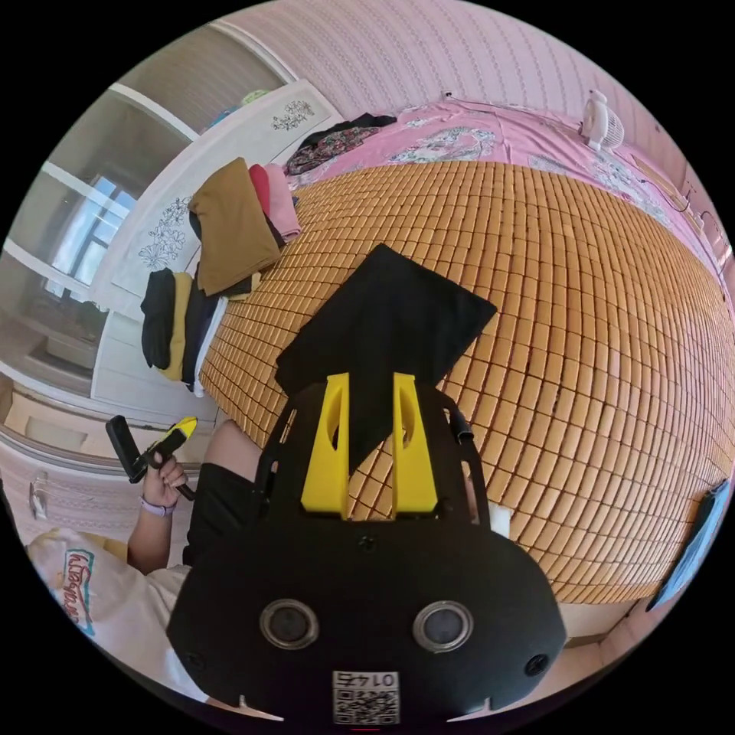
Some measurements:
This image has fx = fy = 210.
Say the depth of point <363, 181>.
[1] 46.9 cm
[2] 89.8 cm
1
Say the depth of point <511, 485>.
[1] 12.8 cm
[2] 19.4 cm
2
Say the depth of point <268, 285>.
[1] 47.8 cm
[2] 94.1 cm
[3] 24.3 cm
1
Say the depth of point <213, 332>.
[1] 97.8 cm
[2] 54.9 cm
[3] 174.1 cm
2
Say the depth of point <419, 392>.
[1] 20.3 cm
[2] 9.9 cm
2
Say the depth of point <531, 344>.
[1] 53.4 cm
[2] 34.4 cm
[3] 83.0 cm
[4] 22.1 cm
4
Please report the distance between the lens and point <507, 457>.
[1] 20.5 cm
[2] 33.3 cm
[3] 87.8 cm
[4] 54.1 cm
1
